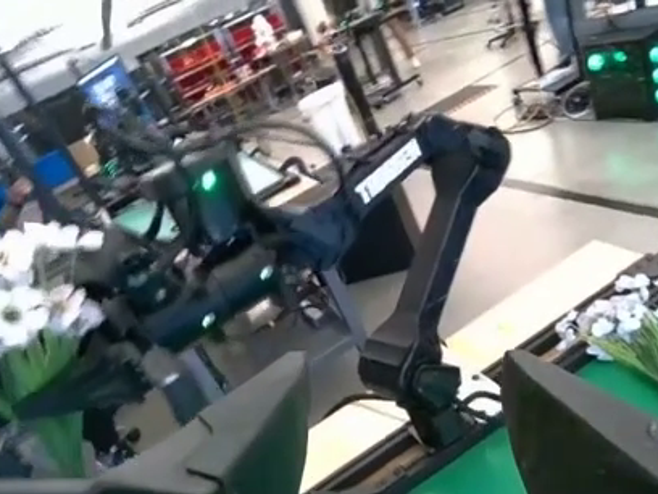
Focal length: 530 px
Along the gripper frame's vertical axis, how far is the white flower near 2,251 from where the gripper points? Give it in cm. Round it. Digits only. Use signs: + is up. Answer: -4
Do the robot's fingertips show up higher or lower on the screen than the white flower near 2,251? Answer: lower
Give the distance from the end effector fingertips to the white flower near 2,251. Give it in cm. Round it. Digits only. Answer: 33
